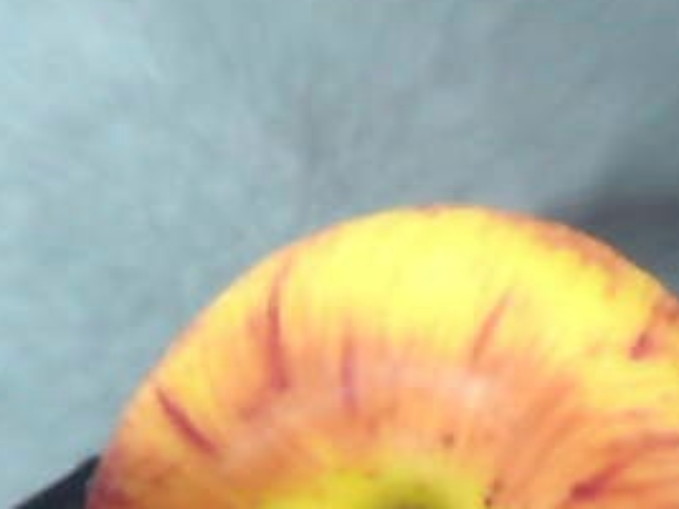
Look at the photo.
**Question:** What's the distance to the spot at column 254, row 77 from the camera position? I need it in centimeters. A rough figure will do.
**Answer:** Roughly 19 cm.

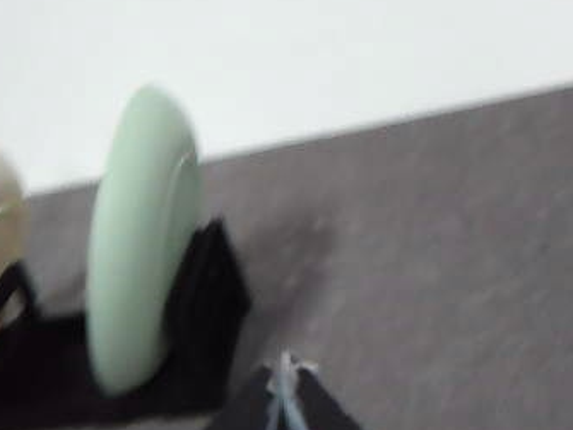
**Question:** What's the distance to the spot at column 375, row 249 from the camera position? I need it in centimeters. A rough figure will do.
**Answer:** Roughly 60 cm.

